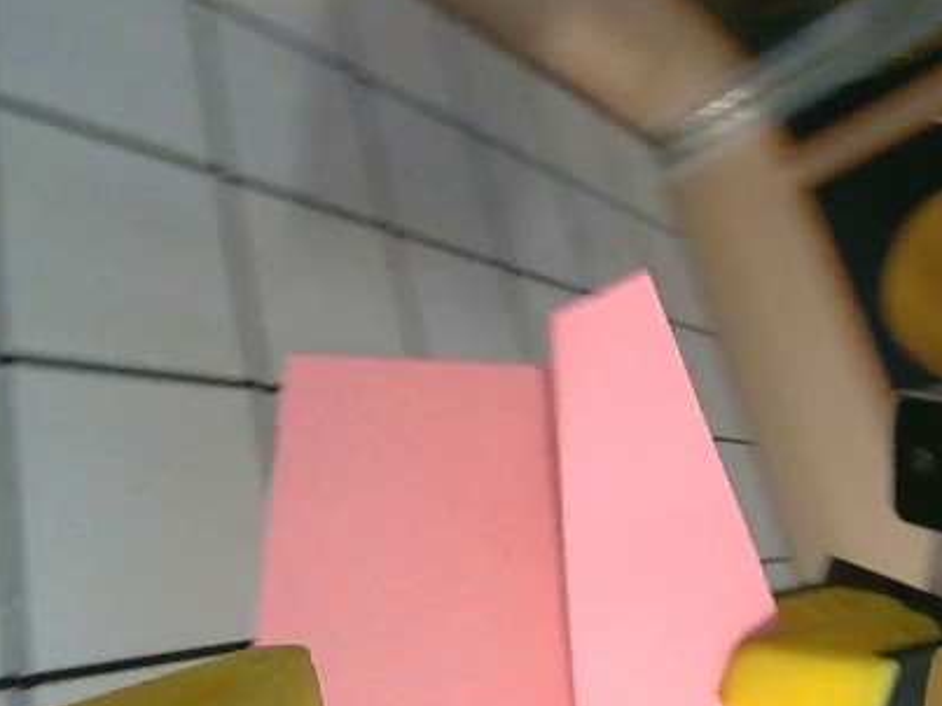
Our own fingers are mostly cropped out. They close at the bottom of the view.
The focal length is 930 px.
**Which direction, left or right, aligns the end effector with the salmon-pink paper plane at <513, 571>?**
Left

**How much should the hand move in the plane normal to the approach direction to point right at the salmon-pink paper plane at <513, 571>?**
2.5 centimeters to the left, then 7.5 centimeters down

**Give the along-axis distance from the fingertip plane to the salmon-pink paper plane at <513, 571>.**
11.0 centimeters

